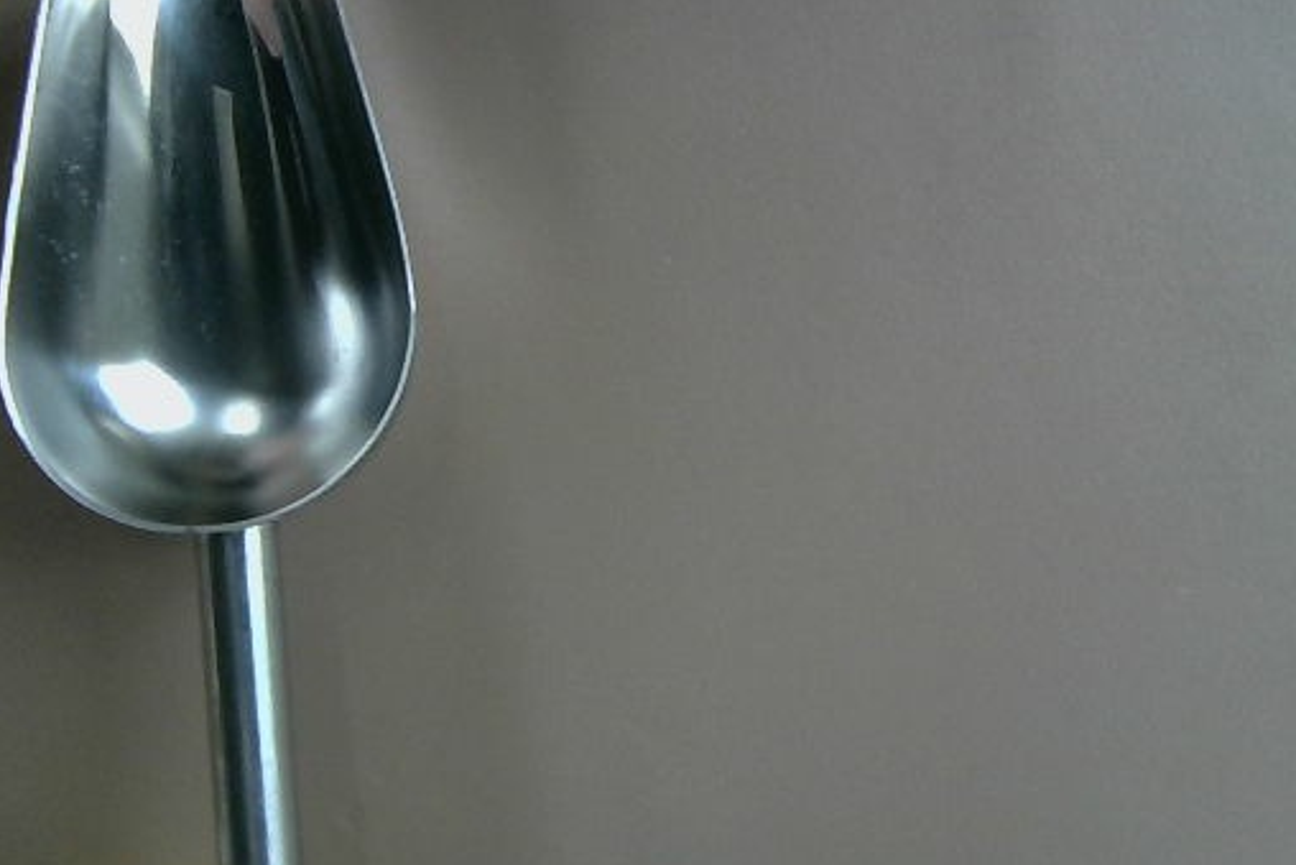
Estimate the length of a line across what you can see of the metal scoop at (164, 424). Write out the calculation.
True size ≈ 8.3 cm
Opposite edges: (9, 408), (367, 446)
Size in the image = √((367 − 9)² + (446 − 408)²) = 360 px
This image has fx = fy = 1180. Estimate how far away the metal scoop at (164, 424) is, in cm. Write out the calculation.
Depth = focal length × true size / size in the image = 1180 × 8.3 / 360 = 27.2 cm
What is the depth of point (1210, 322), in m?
0.33
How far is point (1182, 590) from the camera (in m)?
0.34
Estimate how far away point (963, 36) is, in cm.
31.8
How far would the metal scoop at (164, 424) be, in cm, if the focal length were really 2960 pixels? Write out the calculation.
Depth = focal length × true size / size in the image = 2960 × 8.3 / 360 = 68.2 cm
